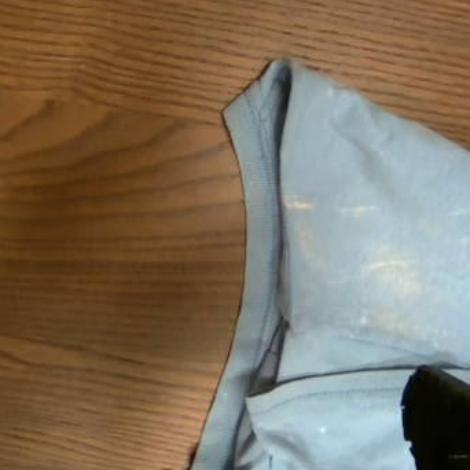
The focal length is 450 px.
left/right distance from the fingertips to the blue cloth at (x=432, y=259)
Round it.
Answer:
Just about 4 inches to the right.
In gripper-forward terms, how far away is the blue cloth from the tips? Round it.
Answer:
Around 5 inches to go.
